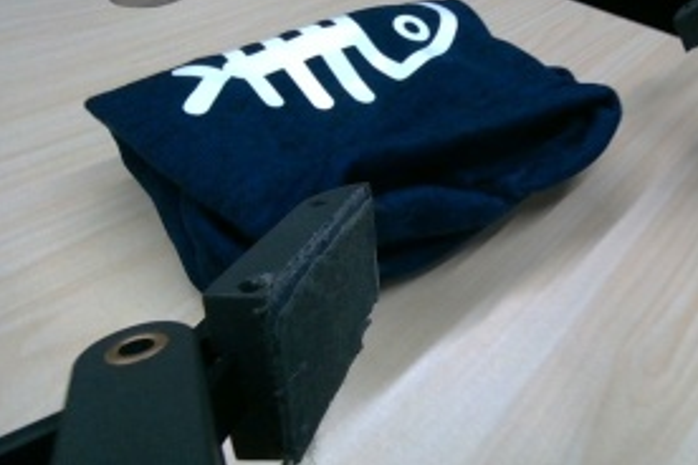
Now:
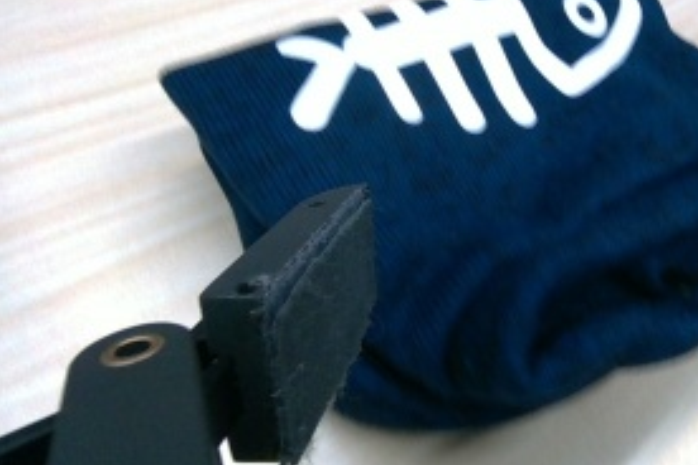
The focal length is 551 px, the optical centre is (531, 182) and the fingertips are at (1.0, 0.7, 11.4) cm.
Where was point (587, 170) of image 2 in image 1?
[411, 122]
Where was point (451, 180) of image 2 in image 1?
[309, 140]
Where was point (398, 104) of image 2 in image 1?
[264, 97]
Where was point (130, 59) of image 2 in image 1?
[62, 122]
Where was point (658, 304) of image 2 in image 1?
[462, 192]
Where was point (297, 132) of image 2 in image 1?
[187, 117]
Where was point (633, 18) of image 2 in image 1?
[451, 27]
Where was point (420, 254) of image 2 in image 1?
[282, 178]
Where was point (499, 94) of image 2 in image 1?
[344, 84]
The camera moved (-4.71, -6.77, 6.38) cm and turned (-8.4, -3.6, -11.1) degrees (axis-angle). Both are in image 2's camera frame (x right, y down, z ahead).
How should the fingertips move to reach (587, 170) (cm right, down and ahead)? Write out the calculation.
Match in image 1: (411, 122)
Lens distortion: small
Corrected for the turn = (411, 122) rotated by (8.4, 3.6, 11.1) degrees = (466, 21)
Disparity in y = 21 - 170 = -149 px
Pixels from centre = 21 - 182 = -161 px
Depth = (focal length * move down - pixels from centre * move ahead) / disparity = (551 * (-6.77) - (-161) * 6.38) / (-149) = (-3730.27 - (-1027.18)) / (-149) = -2703.09 / (-149) = 18.1 cm
Right of the camera = (x - centre x) * depth / focal length = (587 - 531) * 18.1 / 551 = 1.8 cm
Down from the camera = (y - centre y) * depth / focal length = (170 - 182) * 18.1 / 551 = -0.4 cm
Offset = (right, down, depth) - fingertips = (1.8, -0.4, 18.1) - (1.0, 0.7, 11.4) = (0.8, -1.1, 6.7) cm
If I closed now, would that point be between the fingertips? no
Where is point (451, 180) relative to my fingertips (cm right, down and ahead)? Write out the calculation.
Match in image 1: (309, 140)
Lens distortion: small
Corrected for the turn = (309, 140) rotated by (8.4, 3.6, 11.1) degrees = (363, 20)
Disparity in y = 20 - 180 = -160 px
Pixels from centre = 20 - 182 = -162 px
Depth = (focal length * move down - pixels from centre * move ahead) / disparity = (551 * (-6.77) - (-162) * 6.38) / (-160) = (-3730.27 - (-1033.56)) / (-160) = -2696.71 / (-160) = 16.9 cm
Right of the camera = (x - centre x) * depth / focal length = (451 - 531) * 16.9 / 551 = -2.5 cm
Down from the camera = (y - centre y) * depth / focal length = (180 - 182) * 16.9 / 551 = -0.1 cm
Offset = (right, down, depth) - fingertips = (-2.5, -0.1, 16.9) - (1.0, 0.7, 11.4) = (-3.5, -0.8, 5.5) cm
If I closed now, would that point be between the fingertips? no
